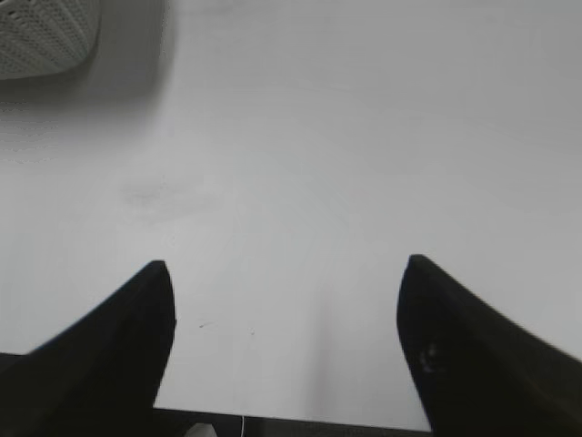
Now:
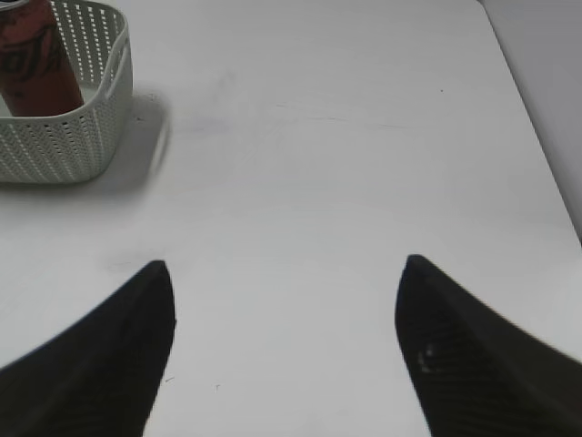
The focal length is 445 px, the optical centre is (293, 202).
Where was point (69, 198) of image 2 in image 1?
[72, 112]
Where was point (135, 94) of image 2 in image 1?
out of view
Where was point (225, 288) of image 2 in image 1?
[253, 226]
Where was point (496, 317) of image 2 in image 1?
on the gripper
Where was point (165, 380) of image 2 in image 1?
[199, 325]
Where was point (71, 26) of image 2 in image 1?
out of view
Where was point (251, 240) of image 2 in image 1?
[280, 167]
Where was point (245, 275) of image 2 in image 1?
[274, 210]
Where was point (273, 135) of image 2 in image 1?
[304, 14]
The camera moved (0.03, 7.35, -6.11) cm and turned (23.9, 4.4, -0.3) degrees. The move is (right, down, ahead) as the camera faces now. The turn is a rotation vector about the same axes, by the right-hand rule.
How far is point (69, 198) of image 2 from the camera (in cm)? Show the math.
Match in image 1: (72, 112)
Lens distortion: small
With the camera's turn undone = (72, 112) rotated by (-23.9, -4.4, 0.3) degrees = (27, 299)
Disparity in y = 299 - 198 = 101 px
Pixels from centre = 299 - 202 = 97 px
Depth = (focal length · move down - pixels from centre · move ahead) / disparity = (445 · 7.35 - 97 · (-6.11)) / 101 = (3270.75 - (-592.67)) / 101 = 3863.42 / 101 = 38.3 cm
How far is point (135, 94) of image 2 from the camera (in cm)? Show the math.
Match in image 1: out of view, so can't triangulate
Depth ≈ 46.5 cm
